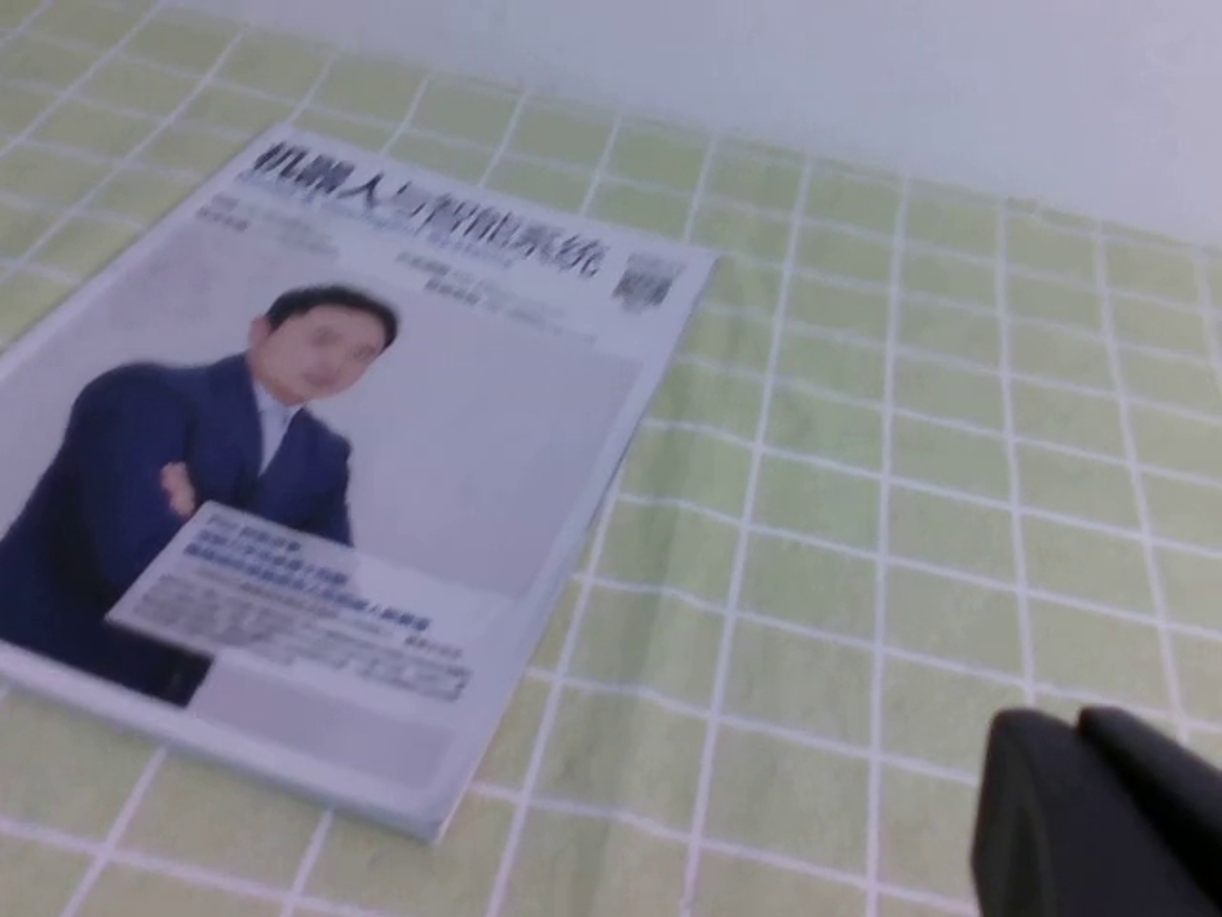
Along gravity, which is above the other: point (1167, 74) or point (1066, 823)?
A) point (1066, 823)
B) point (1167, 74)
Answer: A
